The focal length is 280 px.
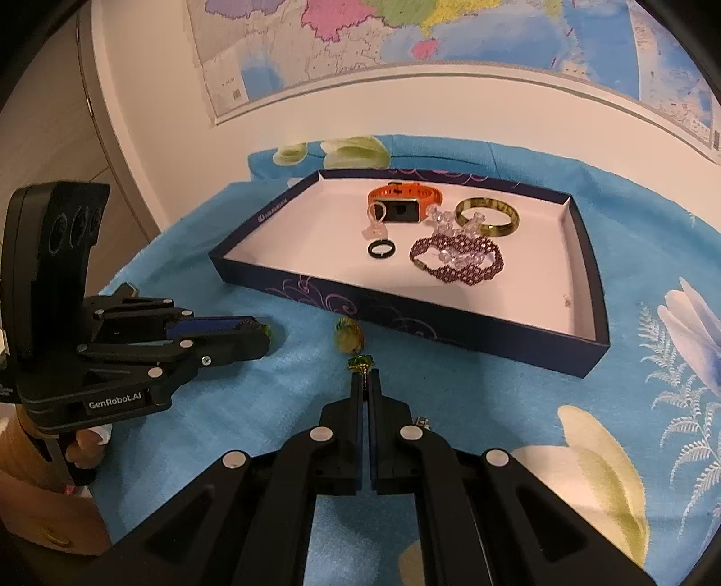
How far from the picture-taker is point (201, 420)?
144 millimetres

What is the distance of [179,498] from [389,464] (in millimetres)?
59

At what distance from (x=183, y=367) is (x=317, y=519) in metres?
0.10

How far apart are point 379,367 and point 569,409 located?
0.362 ft

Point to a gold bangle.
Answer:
(487, 216)

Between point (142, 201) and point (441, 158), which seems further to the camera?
point (142, 201)

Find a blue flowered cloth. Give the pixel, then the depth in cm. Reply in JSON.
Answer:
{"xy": [495, 405], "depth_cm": 12.2}

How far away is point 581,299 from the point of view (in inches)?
5.72

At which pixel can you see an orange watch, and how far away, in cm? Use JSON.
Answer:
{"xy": [400, 203], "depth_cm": 23.0}

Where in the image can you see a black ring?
(382,249)

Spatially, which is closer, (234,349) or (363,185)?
(234,349)

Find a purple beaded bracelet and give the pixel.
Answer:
(455, 259)

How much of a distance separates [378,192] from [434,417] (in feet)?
0.75

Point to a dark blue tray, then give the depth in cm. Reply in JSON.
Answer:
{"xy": [450, 315], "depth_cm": 13.4}

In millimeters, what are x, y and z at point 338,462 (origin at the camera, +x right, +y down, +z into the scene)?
(-7, 44, 71)

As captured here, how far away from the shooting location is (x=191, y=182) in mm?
702

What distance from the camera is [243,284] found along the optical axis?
0.22 meters

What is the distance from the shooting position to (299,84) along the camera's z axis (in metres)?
0.33

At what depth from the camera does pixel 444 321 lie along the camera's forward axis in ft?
0.46

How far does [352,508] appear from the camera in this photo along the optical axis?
10.2 centimetres

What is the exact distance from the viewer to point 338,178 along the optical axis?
314 millimetres

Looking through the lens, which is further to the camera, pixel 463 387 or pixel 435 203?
pixel 435 203

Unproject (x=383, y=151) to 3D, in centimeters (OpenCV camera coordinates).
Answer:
(3.1, -23.1, 35.1)
